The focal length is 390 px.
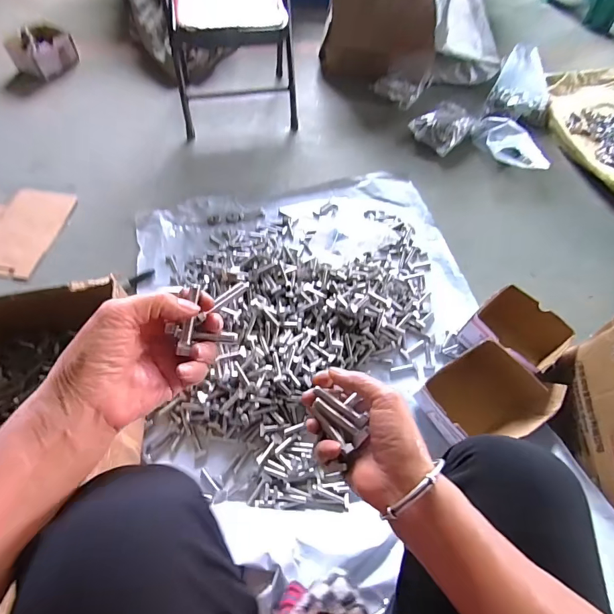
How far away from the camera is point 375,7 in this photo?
45.05 inches

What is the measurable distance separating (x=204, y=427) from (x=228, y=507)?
0.448 feet

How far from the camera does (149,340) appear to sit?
11.52 inches

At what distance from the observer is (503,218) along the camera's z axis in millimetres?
966

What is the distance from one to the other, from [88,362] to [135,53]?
1603mm

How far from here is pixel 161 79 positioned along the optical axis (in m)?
1.29

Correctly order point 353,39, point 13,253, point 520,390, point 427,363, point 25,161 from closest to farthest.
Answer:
point 520,390, point 427,363, point 13,253, point 25,161, point 353,39

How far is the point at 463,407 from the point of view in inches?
29.62

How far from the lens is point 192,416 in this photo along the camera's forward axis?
68.2cm

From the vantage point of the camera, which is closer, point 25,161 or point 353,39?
point 25,161

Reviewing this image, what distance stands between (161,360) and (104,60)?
1.56 metres

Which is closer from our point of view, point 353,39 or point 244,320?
point 244,320

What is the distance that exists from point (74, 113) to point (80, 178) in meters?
0.31

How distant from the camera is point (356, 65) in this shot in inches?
50.44

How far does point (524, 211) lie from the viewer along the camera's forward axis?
95.1 centimetres

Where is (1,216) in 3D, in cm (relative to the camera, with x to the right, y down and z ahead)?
(-74.1, -21.9, 94.2)

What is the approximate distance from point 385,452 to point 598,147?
4.169ft

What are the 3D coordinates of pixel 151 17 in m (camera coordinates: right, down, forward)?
(-0.516, -0.959, 1.283)

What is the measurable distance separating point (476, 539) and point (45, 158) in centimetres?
132.1

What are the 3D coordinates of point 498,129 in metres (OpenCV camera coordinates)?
(0.523, -0.485, 1.060)

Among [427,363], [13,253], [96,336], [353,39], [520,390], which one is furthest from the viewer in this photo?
[353,39]

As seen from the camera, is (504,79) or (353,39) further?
(353,39)

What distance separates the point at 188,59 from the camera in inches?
51.41
